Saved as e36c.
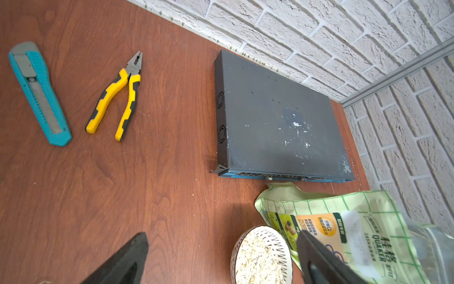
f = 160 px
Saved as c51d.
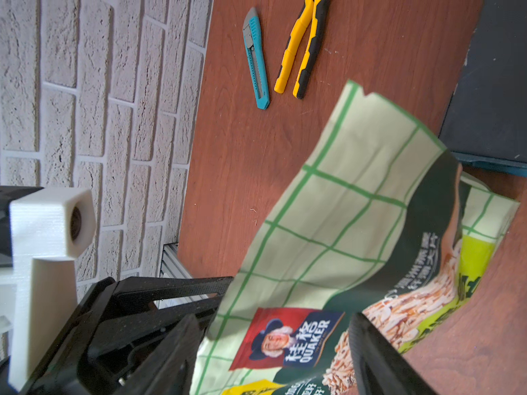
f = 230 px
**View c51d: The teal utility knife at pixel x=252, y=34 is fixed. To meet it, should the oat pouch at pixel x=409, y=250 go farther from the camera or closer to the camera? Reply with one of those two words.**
farther

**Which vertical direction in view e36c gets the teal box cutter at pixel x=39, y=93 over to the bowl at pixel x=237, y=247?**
down

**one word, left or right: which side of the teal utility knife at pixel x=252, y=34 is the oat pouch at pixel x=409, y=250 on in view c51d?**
right

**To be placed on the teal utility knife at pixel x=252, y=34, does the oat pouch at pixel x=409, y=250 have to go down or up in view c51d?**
up

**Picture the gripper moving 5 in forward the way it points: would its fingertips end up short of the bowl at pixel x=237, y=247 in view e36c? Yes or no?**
no

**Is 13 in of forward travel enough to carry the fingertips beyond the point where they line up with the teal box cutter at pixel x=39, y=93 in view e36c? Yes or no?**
yes

